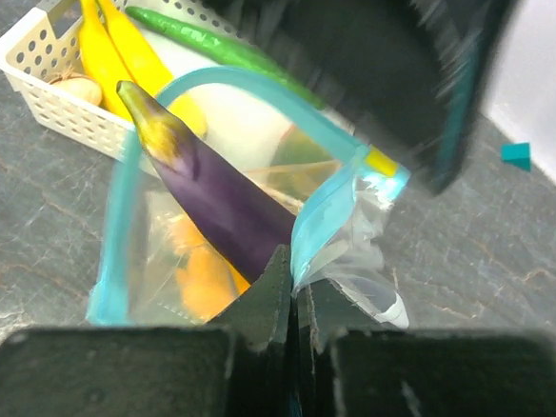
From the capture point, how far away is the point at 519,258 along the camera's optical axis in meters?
0.474

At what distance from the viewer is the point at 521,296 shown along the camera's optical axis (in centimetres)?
45.2

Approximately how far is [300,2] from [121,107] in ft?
1.146

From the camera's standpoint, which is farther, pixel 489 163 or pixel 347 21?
pixel 489 163

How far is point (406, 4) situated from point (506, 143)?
1.851 feet

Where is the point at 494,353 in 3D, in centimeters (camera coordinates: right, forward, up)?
(1.7, 3.2, -1.2)

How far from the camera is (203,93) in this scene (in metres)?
0.441

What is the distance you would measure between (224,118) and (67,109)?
15.3 centimetres

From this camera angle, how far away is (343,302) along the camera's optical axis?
92 millimetres

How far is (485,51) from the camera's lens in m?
0.080

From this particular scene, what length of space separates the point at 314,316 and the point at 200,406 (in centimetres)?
5.5

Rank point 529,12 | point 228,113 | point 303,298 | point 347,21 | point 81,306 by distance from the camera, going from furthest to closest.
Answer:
point 529,12, point 228,113, point 81,306, point 303,298, point 347,21

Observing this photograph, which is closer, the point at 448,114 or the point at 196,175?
the point at 448,114

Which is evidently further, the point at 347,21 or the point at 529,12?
the point at 529,12

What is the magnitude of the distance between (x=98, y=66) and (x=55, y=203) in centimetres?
13.0

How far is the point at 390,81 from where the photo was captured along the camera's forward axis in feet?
0.260

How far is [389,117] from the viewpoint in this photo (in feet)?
0.276

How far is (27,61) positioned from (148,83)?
0.315 ft

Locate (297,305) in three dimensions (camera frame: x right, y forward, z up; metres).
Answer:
(0.005, 0.092, -0.022)

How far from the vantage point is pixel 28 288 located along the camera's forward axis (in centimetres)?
33.1

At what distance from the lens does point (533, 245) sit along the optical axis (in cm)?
48.9

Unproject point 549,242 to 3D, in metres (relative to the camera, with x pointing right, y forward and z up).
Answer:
(0.343, 0.498, -0.043)

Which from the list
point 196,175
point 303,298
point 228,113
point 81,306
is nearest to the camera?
point 303,298
